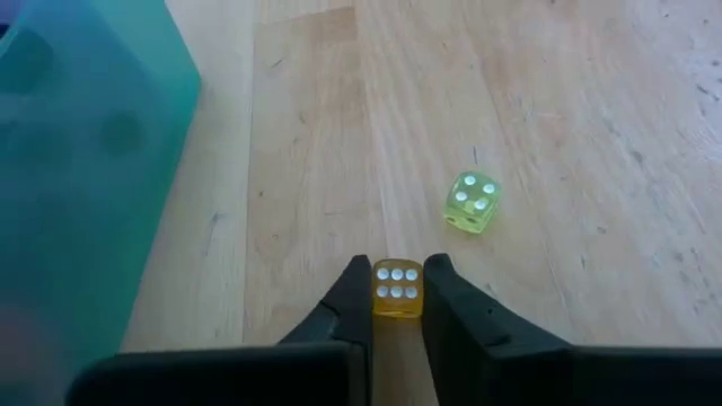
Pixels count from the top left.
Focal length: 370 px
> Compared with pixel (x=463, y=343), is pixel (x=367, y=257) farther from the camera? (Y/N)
Y
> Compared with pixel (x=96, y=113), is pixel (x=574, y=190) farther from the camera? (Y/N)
Y
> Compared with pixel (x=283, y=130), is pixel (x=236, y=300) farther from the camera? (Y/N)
N
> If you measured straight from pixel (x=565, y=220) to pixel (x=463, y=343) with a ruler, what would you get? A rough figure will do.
Approx. 63 mm
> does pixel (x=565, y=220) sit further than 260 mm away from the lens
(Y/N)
N
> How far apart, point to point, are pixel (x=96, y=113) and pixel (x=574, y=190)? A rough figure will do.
Approx. 137 mm
